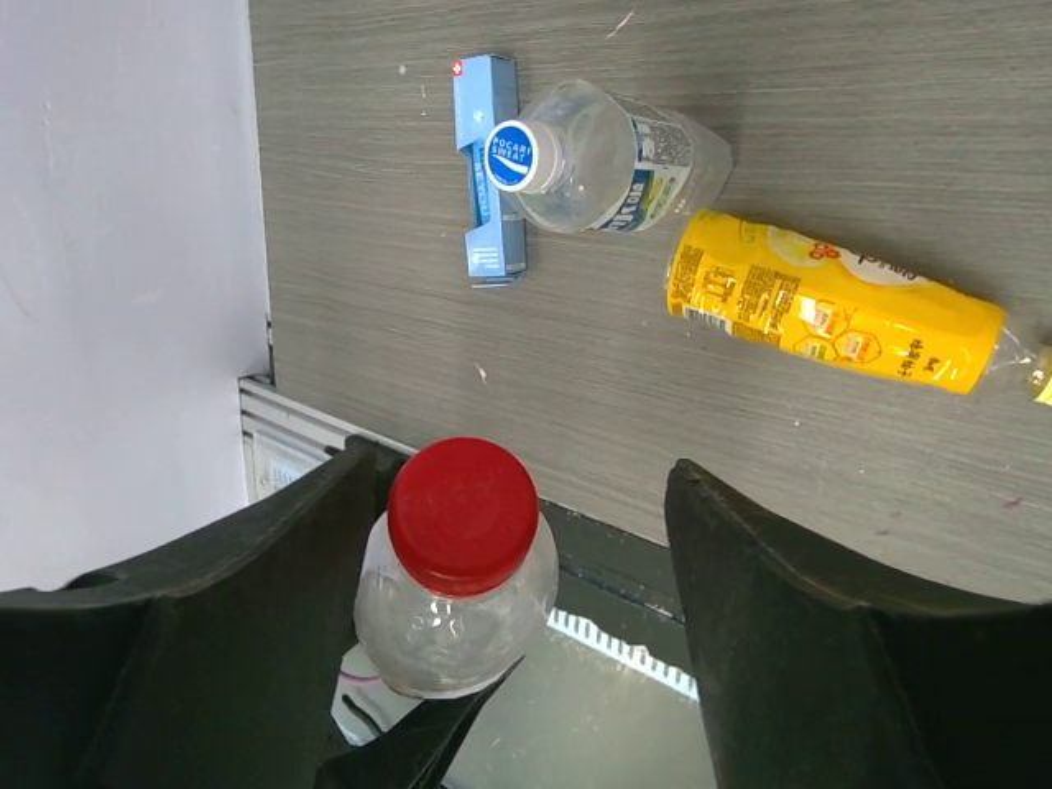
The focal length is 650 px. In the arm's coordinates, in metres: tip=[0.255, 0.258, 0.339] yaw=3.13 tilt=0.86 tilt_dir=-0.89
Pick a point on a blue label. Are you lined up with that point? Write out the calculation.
Blue label: at (510, 155)
Where the gripper would land if it went straight down: (516, 471)
Gap right in the image ≈ -0.095 m
Gap up in the image ≈ 0.085 m
Image right, in the arm's axes = (cos(yaw), sin(yaw)) = (cos(3.13), sin(3.13)) = (-1.000, 0.012)
Image up, in the arm's axes = (-sin(yaw), cos(yaw)) = (-0.012, -1.000)
Move = gap right × image right + gap up × image up = -0.095 × (-1.000, 0.012) + 0.085 × (-0.012, -1.000) = (0.094, -0.086) m
Target = tip + move = (0.255, 0.258) + (0.094, -0.086) = (0.349, 0.172) m
Distance to move = √(0.094² + (-0.086)²) = 0.127 m
Lined up (within 0.02 m)? 0.127 ≥ 0.02, so no
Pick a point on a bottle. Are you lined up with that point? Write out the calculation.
Bottle: at (594, 160)
Where the gripper would land if it went straight down: (516, 471)
Gap right in the image ≈ -0.074 m (as if seen from straight overhead; perspective puts the point's pixel right of the landing spot)
Gap up in the image ≈ 0.085 m
Image right, in the arm's axes = (cos(yaw), sin(yaw)) = (cos(3.13), sin(3.13)) = (-1.000, 0.012)
Image up, in the arm's axes = (-sin(yaw), cos(yaw)) = (-0.012, -1.000)
Move = gap right × image right + gap up × image up = -0.074 × (-1.000, 0.012) + 0.085 × (-0.012, -1.000) = (0.073, -0.086) m
Target = tip + move = (0.255, 0.258) + (0.073, -0.086) = (0.328, 0.172) m
Distance to move = √(0.073² + (-0.086)²) = 0.113 m
Lined up (within 0.02 m)? 0.113 ≥ 0.02, so no
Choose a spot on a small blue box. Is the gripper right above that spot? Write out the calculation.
Small blue box: at (484, 78)
Where the gripper would land if it went straight down: (516, 471)
Gap right in the image ≈ -0.245 m
Gap up in the image ≈ 0.161 m
Image right, in the arm's axes = (cos(yaw), sin(yaw)) = (cos(3.13), sin(3.13)) = (-1.000, 0.012)
Image up, in the arm's axes = (-sin(yaw), cos(yaw)) = (-0.012, -1.000)
Move = gap right × image right + gap up × image up = -0.245 × (-1.000, 0.012) + 0.161 × (-0.012, -1.000) = (0.243, -0.164) m
Target = tip + move = (0.255, 0.258) + (0.243, -0.164) = (0.498, 0.094) m
Distance to move = √(0.243² + (-0.164)²) = 0.293 m
Lined up (within 0.02 m)? 0.293 ≥ 0.02, so no
